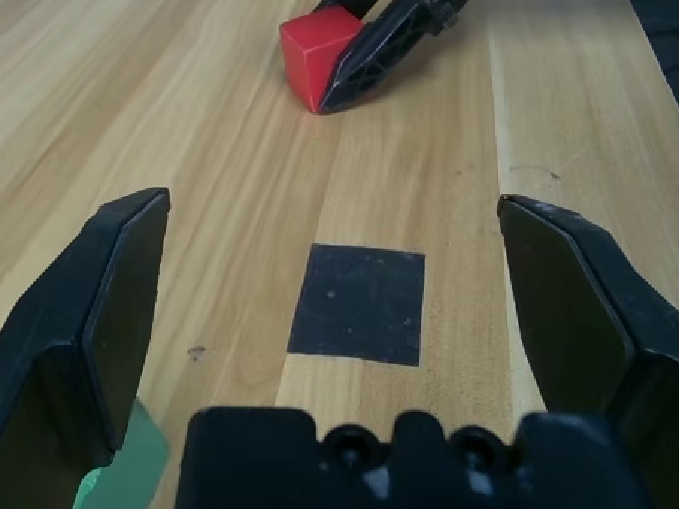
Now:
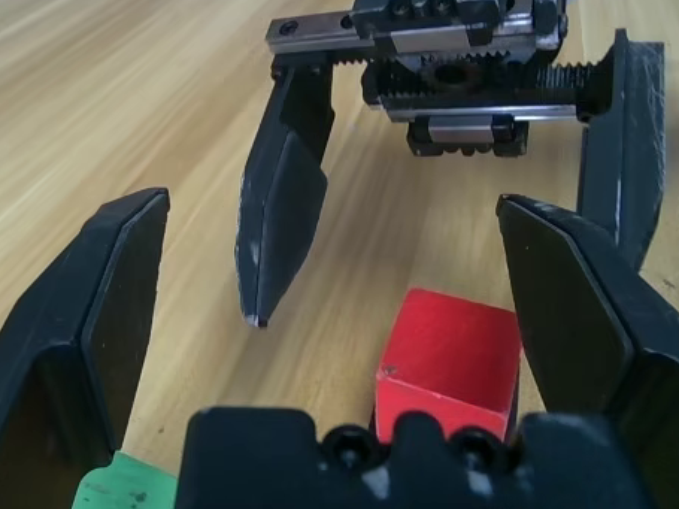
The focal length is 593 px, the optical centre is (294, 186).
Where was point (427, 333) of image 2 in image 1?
moved
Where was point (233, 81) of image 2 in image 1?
[149, 32]
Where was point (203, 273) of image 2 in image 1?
hidden
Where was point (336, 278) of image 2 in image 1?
[256, 205]
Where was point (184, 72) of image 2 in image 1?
[99, 27]
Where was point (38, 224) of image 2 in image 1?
out of view
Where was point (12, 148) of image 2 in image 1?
out of view
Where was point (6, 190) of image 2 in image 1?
out of view
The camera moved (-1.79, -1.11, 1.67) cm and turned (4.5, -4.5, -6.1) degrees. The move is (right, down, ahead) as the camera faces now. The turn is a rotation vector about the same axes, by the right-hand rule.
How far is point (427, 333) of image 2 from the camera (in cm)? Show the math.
Same point in image 1: it moved, so can't triangulate
Estimated depth ≈ 19.6 cm
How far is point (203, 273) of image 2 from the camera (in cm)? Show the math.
Same point in image 1: hidden, so can't triangulate
Estimated depth ≈ 29.0 cm
